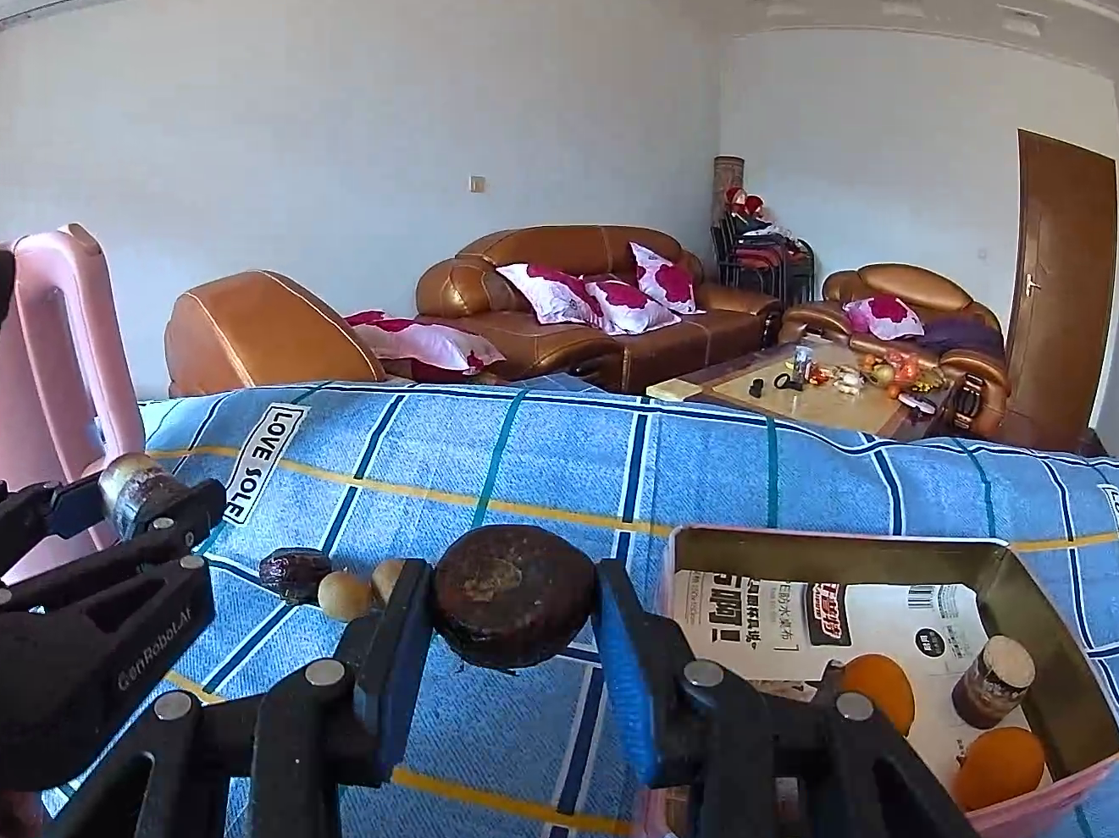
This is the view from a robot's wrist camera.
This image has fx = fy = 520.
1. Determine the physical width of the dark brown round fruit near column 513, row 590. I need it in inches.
1.4 in.
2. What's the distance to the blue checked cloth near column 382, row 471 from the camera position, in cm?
30.6 cm.
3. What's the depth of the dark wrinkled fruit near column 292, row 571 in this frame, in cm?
22.6 cm.
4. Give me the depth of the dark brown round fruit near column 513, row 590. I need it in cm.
10.6 cm.
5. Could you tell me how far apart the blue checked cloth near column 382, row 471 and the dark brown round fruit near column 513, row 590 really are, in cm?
21.4 cm.
